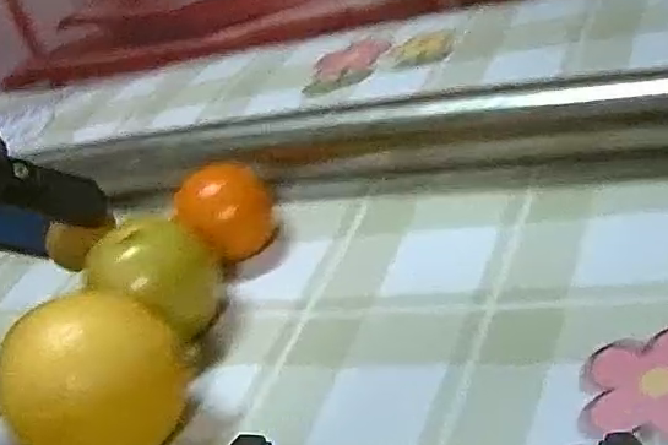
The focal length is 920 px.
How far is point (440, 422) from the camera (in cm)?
24.9
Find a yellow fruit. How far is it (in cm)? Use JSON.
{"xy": [91, 385], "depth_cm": 24.7}
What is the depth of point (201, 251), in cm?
31.0
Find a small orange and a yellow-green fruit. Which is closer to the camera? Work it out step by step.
Small orange: pixel (220, 202), depth ~ 33.2 cm
Yellow-green fruit: pixel (158, 262), depth ~ 29.6 cm
Depths: 29.6 < 33.2
Closer to the camera: yellow-green fruit
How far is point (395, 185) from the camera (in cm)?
35.1
